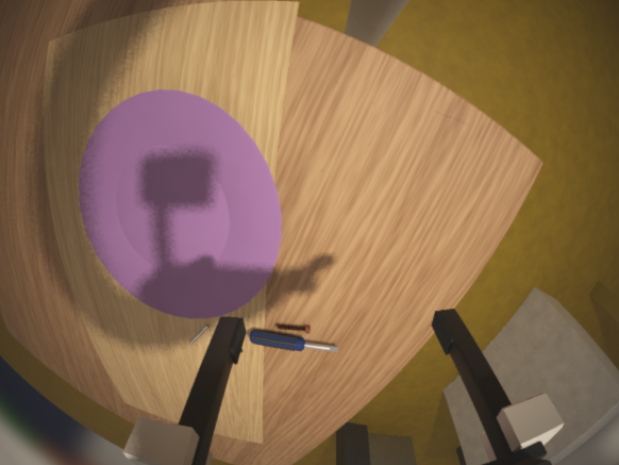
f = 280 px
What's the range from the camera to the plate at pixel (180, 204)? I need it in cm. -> 24.2 centimeters
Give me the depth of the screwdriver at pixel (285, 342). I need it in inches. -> 11.2 inches
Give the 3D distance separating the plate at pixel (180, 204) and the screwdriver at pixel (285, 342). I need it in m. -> 0.178 meters
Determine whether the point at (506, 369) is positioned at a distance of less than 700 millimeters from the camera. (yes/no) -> No
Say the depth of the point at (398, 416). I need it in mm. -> 1524 millimeters
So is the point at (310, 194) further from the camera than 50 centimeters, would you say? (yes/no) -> No
